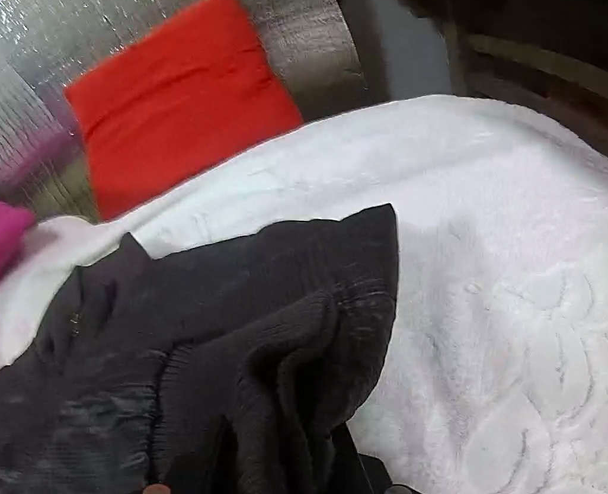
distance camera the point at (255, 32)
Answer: 62.5 centimetres from the camera.
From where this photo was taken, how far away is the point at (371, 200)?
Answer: 31.0 centimetres, roughly.
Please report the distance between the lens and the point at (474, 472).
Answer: I'd say 13.2 centimetres.
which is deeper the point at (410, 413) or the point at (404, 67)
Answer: It would be the point at (404, 67).
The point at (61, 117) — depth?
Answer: The point at (61, 117) sits about 68.7 centimetres away.
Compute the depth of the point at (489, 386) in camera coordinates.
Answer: That's 16.1 centimetres.
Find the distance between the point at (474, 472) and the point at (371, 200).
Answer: Looks like 22.8 centimetres.
